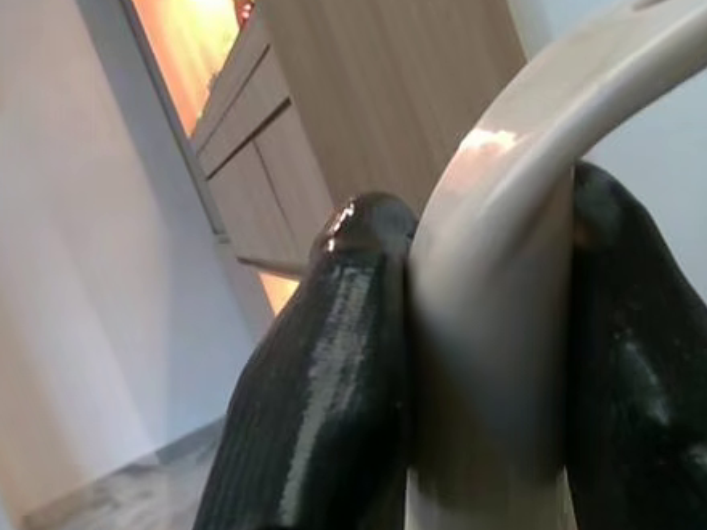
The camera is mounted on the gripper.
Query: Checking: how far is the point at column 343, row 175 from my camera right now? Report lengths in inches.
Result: Maybe 39.5in.
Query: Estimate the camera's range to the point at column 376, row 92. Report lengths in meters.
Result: The camera is 1.022m from the point at column 376, row 92.
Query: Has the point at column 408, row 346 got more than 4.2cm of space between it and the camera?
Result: Yes
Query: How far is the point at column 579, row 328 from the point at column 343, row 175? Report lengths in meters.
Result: About 0.950m.
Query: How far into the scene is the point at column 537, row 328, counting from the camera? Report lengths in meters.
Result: Around 0.067m.
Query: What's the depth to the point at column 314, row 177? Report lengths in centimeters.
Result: 104.9cm.
